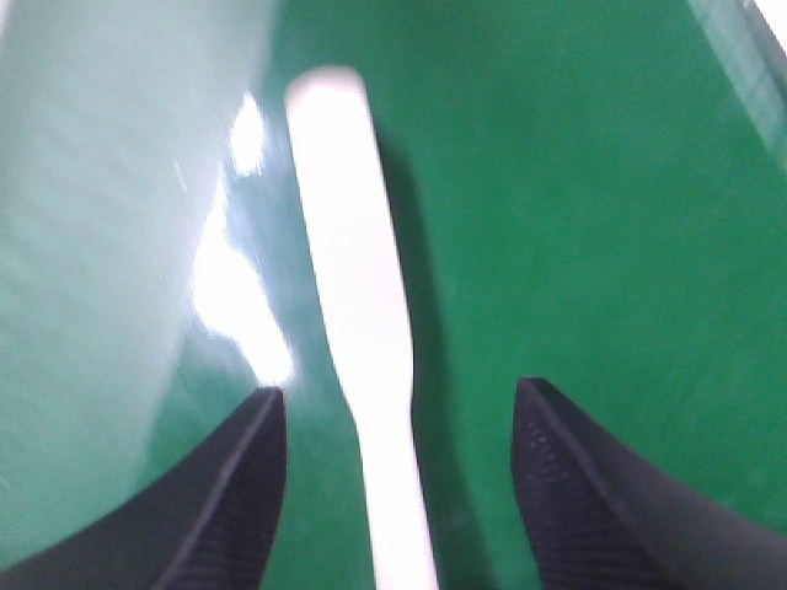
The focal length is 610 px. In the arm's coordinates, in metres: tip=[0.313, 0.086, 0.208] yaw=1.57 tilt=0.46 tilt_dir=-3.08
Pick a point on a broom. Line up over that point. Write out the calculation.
Broom: at (351, 283)
Spot straight below the gripper: (398, 377)
Gap right in the picture: about -0.022 m
Gap up in the picture: about 0.040 m
Picture right, in the arm's axes = (cos(yaw), sin(yaw)) = (cos(1.57), sin(1.57)) = (0.001, 1.000)
Picture up, in the arm's axes = (-sin(yaw), cos(yaw)) = (-1.000, 0.001)
Move = gap right * picture right + gap up * picture up = -0.022 * (0.001, 1.000) + 0.040 * (-1.000, 0.001) = (-0.040, -0.022) m
Target = tip + move = (0.313, 0.086) + (-0.040, -0.022) = (0.273, 0.064) m
Distance to move = sqrt((-0.040)^2 + (-0.022)^2) = 0.046 m
Lined up before the move (within 0.02 m)? 0.046 >= 0.02, so no
